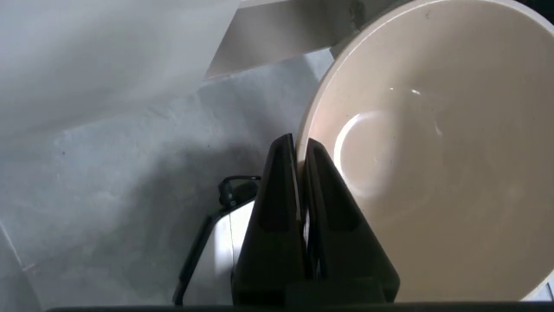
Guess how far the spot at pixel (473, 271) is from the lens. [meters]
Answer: about 0.141 meters
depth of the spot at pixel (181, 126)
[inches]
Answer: about 26.0 inches
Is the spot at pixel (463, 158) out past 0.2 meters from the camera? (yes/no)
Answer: no
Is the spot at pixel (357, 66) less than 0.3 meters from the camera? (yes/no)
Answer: yes
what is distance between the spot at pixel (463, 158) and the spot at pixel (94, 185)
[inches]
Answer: about 25.6 inches
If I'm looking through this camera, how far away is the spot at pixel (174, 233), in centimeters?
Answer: about 65.5 centimeters
